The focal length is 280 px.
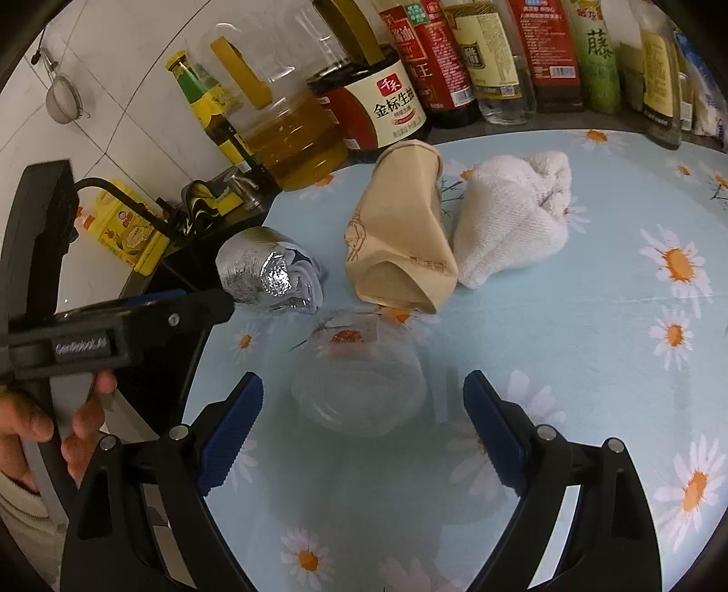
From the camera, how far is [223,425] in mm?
77

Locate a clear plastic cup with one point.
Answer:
[360,387]

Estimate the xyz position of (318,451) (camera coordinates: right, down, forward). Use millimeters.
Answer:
(-25, 86, 145)

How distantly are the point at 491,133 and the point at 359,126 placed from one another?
0.133 m

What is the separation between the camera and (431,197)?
0.125 m

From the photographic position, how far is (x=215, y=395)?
0.678 ft

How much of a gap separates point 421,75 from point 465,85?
0.154 ft

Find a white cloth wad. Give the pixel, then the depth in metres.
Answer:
[514,219], 0.108 metres

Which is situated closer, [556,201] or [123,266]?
[556,201]

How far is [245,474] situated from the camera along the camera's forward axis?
0.156m

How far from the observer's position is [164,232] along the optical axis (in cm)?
48.0

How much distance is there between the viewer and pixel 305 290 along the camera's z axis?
0.620 feet

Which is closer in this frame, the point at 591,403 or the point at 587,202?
the point at 591,403

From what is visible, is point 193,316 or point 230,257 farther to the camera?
point 230,257

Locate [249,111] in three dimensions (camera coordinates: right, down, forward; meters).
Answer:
(-0.124, -0.211, 0.238)

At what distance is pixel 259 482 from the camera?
149 millimetres

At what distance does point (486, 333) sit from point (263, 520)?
0.180 meters

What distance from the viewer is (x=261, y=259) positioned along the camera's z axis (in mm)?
173

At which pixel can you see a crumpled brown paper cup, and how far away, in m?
(401, 237), 0.137 m

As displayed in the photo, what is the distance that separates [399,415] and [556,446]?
0.281ft
